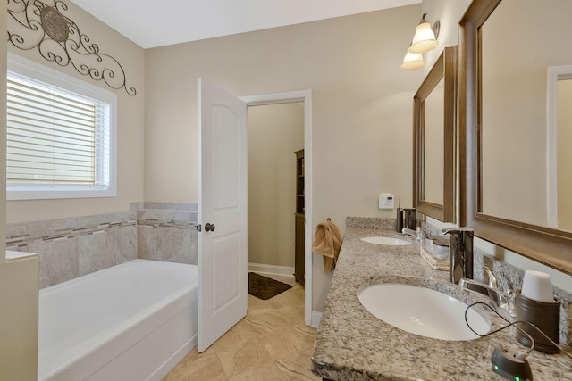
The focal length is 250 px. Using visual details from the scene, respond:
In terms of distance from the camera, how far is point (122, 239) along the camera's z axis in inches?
95.0

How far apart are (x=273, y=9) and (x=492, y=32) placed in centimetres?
167

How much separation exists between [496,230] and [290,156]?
277 cm

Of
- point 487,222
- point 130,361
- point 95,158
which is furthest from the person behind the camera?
point 95,158

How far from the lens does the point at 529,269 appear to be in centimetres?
68

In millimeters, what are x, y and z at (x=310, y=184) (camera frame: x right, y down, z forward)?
(212, -54, 2164)

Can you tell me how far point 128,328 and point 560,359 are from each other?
1.71 meters

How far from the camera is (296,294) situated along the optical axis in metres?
2.83

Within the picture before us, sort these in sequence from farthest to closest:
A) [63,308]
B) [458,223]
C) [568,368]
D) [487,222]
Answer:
[63,308], [458,223], [487,222], [568,368]

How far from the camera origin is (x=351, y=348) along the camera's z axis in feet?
1.71

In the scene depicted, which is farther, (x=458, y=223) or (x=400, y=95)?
(x=400, y=95)

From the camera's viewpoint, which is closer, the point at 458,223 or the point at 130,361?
the point at 458,223

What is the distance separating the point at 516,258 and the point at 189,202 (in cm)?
239

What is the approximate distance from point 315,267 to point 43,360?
183cm

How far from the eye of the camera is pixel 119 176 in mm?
2373

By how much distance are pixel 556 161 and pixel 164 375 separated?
2.12 m

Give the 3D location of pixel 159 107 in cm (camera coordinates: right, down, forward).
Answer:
(-130, -85, 258)

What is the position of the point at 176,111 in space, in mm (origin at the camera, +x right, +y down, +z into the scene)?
(-1102, -792, 2531)

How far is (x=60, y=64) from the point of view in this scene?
1884mm

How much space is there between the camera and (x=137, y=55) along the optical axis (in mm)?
2545

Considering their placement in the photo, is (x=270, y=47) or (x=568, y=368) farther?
(x=270, y=47)

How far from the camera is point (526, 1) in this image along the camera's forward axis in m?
0.68

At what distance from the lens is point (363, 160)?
2.06 metres
